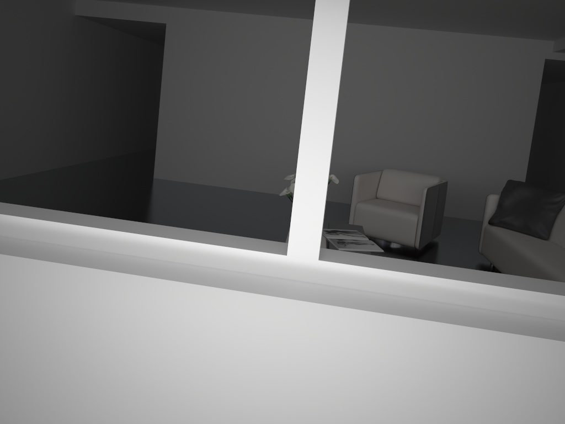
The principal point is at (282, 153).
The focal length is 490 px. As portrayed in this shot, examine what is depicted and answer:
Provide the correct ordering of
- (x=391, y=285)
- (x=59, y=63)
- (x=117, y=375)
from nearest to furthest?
(x=391, y=285)
(x=117, y=375)
(x=59, y=63)

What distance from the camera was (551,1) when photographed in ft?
14.7

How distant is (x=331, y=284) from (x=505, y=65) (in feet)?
20.2

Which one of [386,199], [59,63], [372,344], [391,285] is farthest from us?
[59,63]

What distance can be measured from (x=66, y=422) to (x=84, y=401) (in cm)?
11

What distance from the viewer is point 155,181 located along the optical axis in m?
6.99

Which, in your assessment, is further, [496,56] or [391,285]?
[496,56]

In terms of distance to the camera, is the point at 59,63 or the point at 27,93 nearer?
the point at 27,93

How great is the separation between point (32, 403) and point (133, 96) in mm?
8244

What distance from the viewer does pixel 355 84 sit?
22.1ft

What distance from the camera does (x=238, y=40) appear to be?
22.6 ft

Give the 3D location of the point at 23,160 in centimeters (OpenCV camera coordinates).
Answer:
(-340, 9, 638)

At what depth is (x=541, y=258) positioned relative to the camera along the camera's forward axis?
11.8 feet

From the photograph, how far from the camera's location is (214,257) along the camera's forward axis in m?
1.25

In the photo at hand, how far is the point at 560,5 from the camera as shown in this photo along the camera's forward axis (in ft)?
15.0

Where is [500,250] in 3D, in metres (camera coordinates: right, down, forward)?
(1.89, 0.84, 4.22)

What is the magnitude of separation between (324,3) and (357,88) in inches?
224

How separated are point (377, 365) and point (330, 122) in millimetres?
853

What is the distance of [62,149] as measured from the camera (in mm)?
7242

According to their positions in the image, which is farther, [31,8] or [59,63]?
[59,63]

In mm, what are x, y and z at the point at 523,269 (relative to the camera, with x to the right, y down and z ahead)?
(1855, 893, 3741)

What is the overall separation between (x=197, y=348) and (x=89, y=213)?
145 inches

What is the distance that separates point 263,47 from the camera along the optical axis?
685 cm
